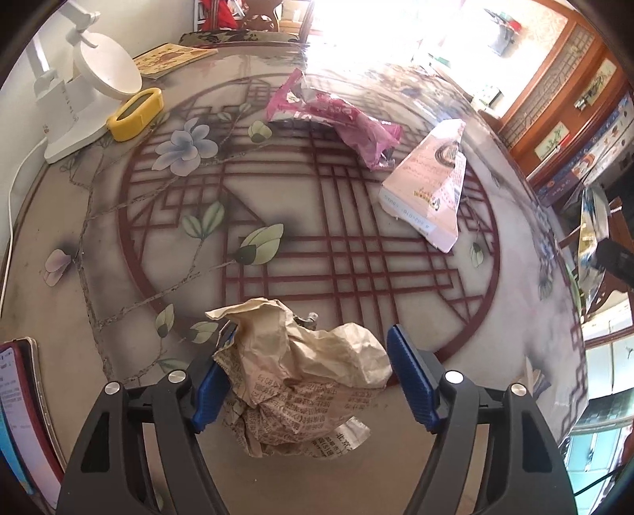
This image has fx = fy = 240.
In three-dimensional space, how far apart are the spot at <251, 419> and the spot at <513, 319>? Use inches.

~10.4 inches

the depth at the spot at <365, 63>? Use inches.

~15.4 inches

Where along the depth axis is the spot at <411, 103>, counting from the camera? Use inches.

~13.2 inches

What's the range from the camera to the spot at <501, 278>? Use inches.

~8.3 inches

